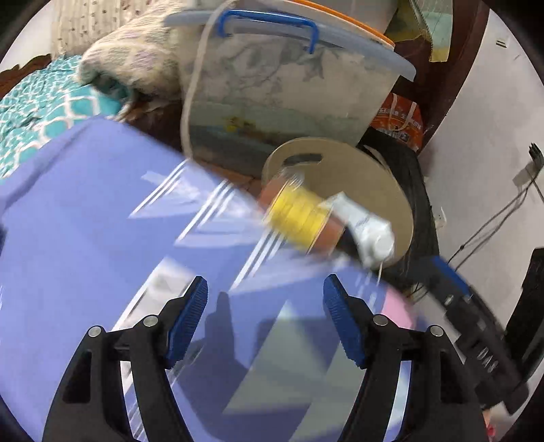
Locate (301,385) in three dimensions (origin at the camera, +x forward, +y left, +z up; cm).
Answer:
(11.3, -2.4, -10.9)

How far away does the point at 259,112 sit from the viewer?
34.7 centimetres

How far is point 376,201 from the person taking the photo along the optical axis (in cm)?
30.0

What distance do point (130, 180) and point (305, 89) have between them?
294 millimetres

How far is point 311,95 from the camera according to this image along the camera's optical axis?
0.291 m

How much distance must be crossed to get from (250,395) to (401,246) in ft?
0.747

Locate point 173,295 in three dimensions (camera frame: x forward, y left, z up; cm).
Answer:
(13.5, 6.8, -4.9)

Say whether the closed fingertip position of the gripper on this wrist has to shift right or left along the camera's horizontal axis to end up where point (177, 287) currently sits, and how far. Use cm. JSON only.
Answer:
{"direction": "left", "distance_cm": 6.6}

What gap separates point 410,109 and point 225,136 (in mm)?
921

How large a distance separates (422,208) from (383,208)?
1.443ft

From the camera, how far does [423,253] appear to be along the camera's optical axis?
523 millimetres

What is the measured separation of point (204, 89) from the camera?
33.0 cm

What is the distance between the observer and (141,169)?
0.205 metres

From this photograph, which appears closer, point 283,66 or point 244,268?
point 244,268

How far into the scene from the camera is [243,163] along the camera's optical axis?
0.477 meters

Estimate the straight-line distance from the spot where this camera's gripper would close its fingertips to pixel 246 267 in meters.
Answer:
0.030

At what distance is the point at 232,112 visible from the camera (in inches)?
14.26

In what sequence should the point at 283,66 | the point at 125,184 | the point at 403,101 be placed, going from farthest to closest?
1. the point at 403,101
2. the point at 283,66
3. the point at 125,184

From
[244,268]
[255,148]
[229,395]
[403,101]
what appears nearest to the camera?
[229,395]

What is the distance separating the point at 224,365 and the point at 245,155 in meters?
0.425

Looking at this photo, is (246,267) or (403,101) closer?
(246,267)

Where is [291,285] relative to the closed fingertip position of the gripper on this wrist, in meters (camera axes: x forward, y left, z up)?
(0.022, -0.019, -0.008)

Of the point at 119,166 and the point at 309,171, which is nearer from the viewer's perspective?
the point at 119,166

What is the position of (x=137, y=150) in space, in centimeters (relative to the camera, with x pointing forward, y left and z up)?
(22.4, 17.2, 10.3)

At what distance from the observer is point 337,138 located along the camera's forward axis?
354 mm

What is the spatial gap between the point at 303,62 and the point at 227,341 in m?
0.364

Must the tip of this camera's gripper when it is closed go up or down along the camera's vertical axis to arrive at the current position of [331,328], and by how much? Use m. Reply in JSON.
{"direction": "down", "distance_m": 0.040}
